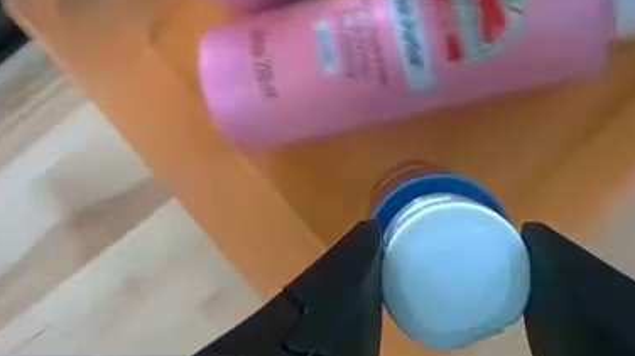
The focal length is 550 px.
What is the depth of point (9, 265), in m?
0.237
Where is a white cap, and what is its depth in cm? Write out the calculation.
Location: (455, 257)
Opposite edges: (455, 196), (455, 348)
Span in the image = 348 - 196 = 152 px
Physical span ≈ 2.6 cm
Depth = focal length · physical span / span in the image = 550 · 2.6 / 152 = 9.4 cm
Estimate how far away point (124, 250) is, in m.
0.234
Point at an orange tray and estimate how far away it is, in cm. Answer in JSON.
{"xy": [102, 4], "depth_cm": 20.8}
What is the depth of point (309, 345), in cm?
6.2
